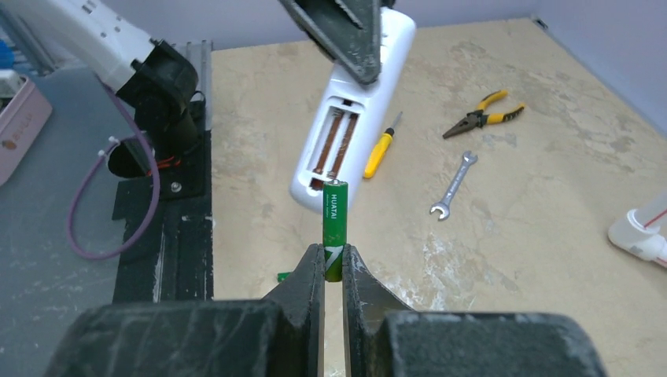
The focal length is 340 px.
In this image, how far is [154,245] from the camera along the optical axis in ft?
1.359

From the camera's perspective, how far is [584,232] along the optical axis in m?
0.433

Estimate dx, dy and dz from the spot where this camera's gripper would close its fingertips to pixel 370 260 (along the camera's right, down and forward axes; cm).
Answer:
(3.9, 5.4, 25.9)

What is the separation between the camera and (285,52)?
0.671 metres

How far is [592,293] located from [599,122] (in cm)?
32.2

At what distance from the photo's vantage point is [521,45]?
69.8cm

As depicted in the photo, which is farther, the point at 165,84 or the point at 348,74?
the point at 165,84

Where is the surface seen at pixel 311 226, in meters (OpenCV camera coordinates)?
(-0.036, 0.042, 0.433)

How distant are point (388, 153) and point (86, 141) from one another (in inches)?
18.13

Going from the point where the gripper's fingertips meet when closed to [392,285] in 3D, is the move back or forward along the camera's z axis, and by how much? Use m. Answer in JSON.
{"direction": "forward", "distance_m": 0.240}

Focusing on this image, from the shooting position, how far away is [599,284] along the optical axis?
0.391 meters

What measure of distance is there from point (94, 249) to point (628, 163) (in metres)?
0.745

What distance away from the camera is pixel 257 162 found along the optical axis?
1.628 feet

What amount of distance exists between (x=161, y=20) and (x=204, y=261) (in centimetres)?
50.5

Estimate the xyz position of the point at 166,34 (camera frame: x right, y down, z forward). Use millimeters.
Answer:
(-341, -311, 664)

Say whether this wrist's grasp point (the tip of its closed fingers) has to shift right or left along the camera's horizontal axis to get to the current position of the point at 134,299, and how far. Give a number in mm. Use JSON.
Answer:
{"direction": "left", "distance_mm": 225}

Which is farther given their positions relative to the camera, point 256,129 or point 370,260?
point 256,129

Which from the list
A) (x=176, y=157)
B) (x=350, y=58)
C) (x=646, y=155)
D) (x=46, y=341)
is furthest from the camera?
(x=646, y=155)

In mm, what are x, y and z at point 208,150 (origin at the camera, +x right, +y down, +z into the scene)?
(-198, -64, 514)

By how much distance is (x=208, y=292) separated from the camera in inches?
15.09

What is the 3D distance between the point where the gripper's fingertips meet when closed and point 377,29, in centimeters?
14.3

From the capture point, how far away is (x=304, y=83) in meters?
0.610

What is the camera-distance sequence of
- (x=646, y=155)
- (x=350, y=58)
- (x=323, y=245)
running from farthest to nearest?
(x=646, y=155) > (x=350, y=58) > (x=323, y=245)

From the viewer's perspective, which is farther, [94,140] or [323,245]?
[94,140]

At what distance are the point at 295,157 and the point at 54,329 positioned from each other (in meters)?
0.340

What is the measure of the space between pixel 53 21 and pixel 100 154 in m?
0.198

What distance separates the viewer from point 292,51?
0.669 metres
